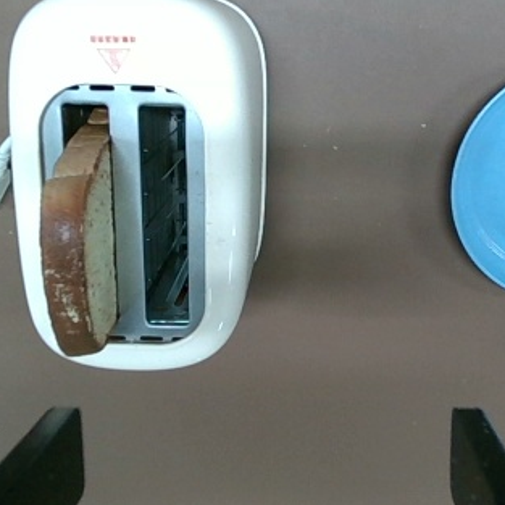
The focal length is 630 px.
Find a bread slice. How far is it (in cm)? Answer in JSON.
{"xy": [79, 270], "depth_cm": 28.5}
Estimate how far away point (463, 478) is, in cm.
13.7
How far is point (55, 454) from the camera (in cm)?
13.5
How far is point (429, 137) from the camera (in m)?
0.504
